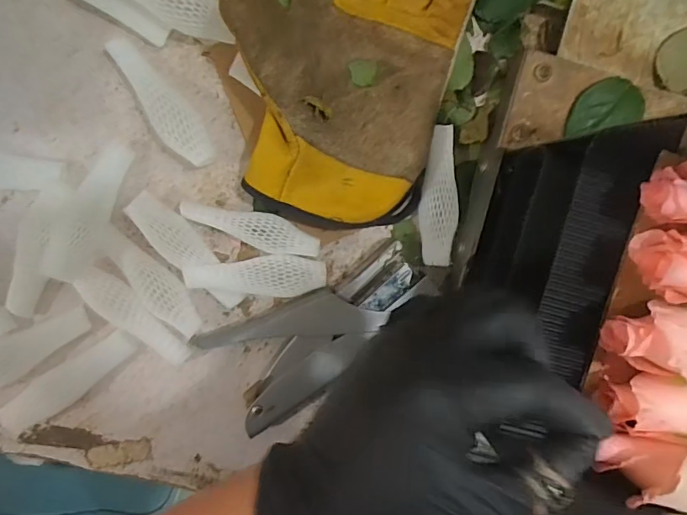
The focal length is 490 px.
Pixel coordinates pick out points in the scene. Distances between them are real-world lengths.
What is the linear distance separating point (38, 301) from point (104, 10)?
178 mm

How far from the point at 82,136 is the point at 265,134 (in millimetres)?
113

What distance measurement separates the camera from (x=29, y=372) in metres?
0.301

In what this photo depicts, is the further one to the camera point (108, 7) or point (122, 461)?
point (122, 461)

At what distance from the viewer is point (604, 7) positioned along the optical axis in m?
0.309

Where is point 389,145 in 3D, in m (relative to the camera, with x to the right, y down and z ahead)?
(0.028, -0.067, 0.305)

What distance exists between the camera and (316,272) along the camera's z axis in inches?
12.32

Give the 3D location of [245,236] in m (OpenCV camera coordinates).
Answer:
(-0.060, -0.012, 0.302)

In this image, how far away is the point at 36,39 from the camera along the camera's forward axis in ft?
0.976

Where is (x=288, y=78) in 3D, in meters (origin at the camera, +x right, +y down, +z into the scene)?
(-0.030, -0.096, 0.274)

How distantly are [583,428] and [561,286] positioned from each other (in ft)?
0.232

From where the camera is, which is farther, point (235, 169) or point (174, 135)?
point (235, 169)

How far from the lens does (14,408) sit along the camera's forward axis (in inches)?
11.89

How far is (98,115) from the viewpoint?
30.1cm

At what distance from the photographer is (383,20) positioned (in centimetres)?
30.6

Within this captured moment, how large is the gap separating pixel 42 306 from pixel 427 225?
25.0cm

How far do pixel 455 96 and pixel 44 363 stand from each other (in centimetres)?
31.0

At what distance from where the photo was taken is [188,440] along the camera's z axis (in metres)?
0.328

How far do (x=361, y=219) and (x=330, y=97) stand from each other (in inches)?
2.88

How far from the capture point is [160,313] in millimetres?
294
